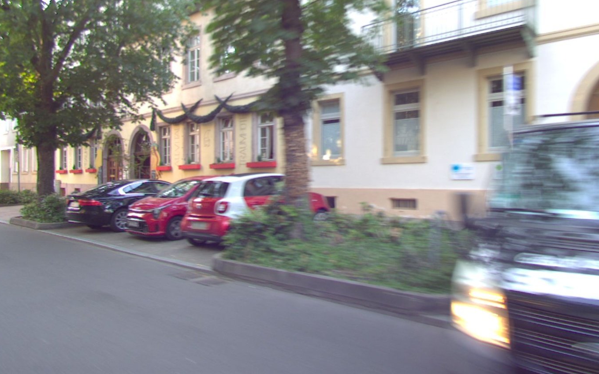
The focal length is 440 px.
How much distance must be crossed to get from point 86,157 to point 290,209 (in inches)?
959

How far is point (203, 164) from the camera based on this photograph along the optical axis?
62.9 feet

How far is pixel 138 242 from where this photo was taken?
420 inches

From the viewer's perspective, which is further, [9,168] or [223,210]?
[9,168]

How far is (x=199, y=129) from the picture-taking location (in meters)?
19.4

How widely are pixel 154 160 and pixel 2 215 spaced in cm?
640

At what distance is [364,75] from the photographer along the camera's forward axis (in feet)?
21.8

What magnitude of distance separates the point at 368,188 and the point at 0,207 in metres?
19.4

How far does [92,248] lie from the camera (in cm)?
1017

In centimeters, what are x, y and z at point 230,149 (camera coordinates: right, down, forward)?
(-285, -150, 1852)

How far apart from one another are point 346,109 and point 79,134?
30.1ft

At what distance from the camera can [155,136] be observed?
867 inches

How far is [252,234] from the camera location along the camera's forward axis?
7488mm

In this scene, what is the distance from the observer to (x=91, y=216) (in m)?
11.9

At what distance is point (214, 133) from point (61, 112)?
599cm

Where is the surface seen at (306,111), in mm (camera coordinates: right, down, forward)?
(119, -1185, 7040)

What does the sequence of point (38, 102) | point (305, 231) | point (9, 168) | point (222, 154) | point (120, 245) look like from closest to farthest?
point (305, 231) < point (120, 245) < point (38, 102) < point (222, 154) < point (9, 168)

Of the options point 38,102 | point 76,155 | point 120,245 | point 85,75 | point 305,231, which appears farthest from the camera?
point 76,155

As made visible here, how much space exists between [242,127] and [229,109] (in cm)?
92

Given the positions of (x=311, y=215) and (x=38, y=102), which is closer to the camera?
(x=311, y=215)

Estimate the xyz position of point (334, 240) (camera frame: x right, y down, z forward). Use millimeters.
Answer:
(633, 931, 7877)

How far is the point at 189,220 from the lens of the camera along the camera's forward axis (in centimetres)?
947

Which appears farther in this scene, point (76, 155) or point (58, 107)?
point (76, 155)
